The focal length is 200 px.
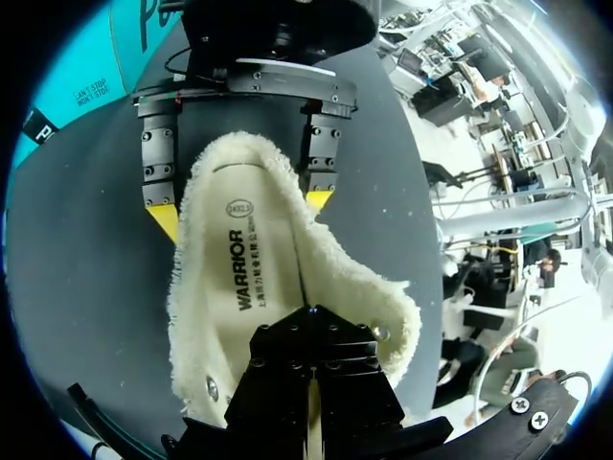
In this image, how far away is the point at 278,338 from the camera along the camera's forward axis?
77mm

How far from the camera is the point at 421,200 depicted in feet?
0.822

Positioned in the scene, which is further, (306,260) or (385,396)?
(306,260)

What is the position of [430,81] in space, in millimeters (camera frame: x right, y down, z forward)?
(1137, -1479, 1269)

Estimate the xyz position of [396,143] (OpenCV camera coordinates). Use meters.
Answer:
(0.115, -0.127, 0.241)

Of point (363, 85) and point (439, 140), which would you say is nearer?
point (363, 85)

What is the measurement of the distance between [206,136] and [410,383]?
1.281ft

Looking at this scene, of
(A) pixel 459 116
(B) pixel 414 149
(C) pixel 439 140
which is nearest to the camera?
(B) pixel 414 149

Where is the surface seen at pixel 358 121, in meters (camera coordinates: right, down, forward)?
(0.056, -0.138, 0.213)

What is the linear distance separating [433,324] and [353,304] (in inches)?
9.64

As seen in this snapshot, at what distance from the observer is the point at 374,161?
214mm

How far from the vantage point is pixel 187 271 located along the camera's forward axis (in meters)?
0.083

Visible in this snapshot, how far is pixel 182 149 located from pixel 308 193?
4.30 inches

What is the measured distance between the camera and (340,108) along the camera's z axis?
105 mm

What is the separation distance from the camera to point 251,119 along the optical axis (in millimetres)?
154

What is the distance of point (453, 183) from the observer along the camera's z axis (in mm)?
837

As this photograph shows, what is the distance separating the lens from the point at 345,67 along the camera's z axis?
0.224m

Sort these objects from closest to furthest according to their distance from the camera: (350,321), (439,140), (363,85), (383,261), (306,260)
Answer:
(350,321)
(306,260)
(383,261)
(363,85)
(439,140)

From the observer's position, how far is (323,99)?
9.4 cm

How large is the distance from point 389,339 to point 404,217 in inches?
7.22

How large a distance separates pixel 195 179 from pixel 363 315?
10.9 centimetres

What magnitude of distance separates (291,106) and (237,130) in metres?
0.065

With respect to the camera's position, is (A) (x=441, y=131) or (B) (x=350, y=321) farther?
(A) (x=441, y=131)
